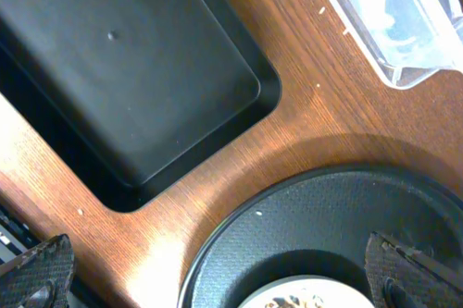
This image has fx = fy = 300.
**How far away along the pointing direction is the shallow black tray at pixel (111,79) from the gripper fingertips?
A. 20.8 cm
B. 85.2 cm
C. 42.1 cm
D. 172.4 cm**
A. 20.8 cm

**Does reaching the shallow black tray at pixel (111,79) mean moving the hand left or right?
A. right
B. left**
B. left

